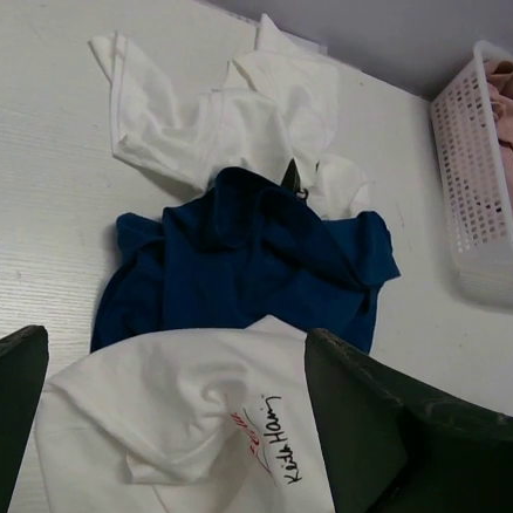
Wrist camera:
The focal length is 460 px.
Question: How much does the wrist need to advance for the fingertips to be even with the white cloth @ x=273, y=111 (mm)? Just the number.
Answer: 359

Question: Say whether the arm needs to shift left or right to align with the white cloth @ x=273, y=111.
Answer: right

